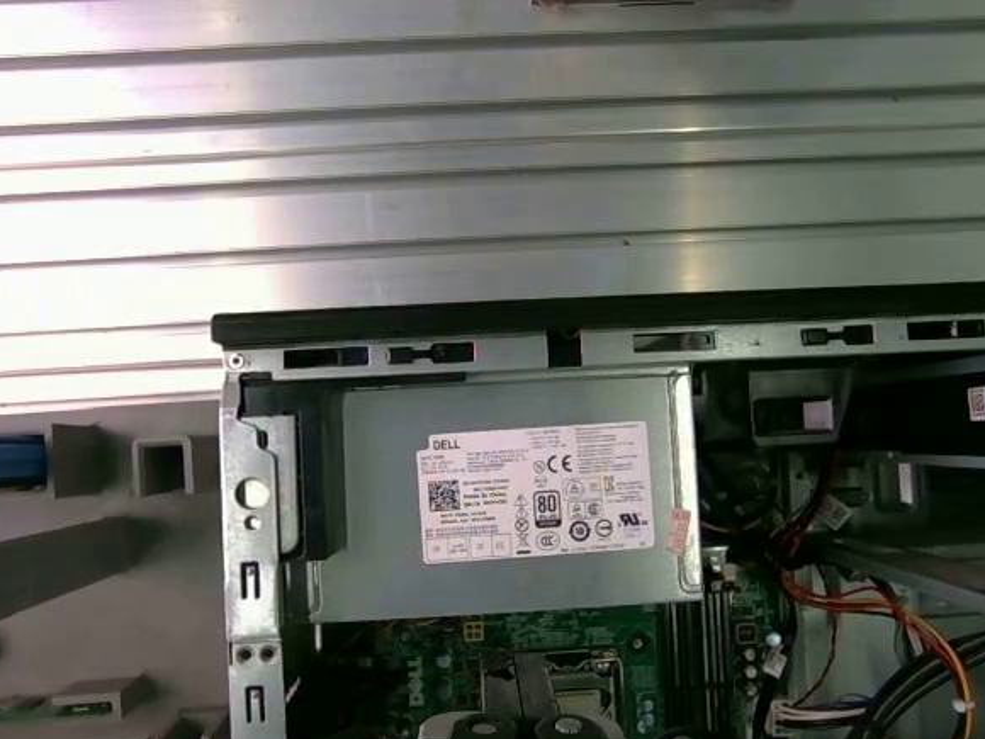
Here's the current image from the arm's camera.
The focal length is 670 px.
the white sticker at (x=532, y=491) measured length = 7.6 centimeters.
required jaw opening for the white sticker at (x=532, y=491) = 4.3 centimeters.
